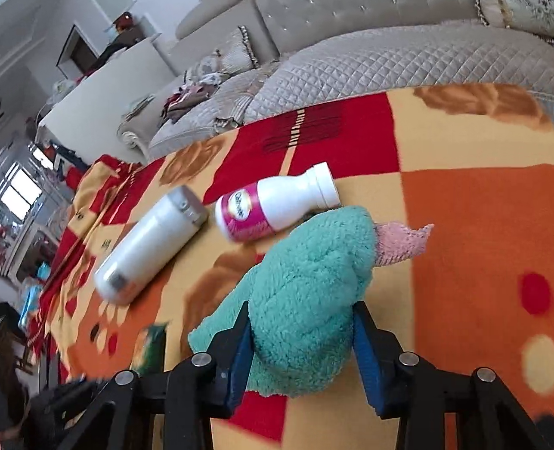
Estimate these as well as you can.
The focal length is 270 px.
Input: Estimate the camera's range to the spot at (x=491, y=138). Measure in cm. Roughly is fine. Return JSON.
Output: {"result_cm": 19}
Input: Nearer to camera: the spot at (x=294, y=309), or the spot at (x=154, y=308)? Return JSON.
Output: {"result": "spot at (x=294, y=309)"}
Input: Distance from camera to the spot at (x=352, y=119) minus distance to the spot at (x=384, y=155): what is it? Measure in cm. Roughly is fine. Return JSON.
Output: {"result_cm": 7}
